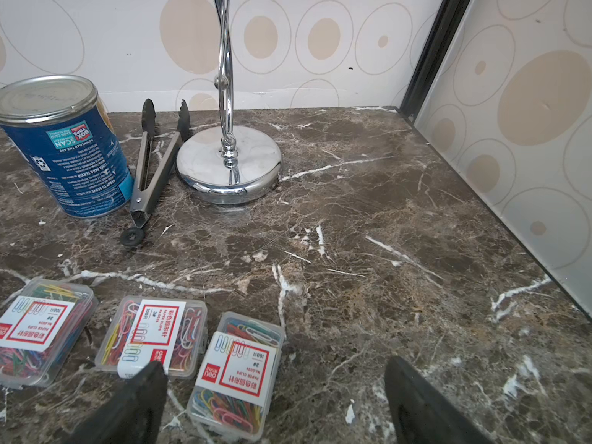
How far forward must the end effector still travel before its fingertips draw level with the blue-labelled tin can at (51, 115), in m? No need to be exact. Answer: 0.17
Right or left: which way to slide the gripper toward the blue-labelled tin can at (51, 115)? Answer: left
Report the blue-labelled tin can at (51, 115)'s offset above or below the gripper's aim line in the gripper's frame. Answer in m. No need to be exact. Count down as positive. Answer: -0.07
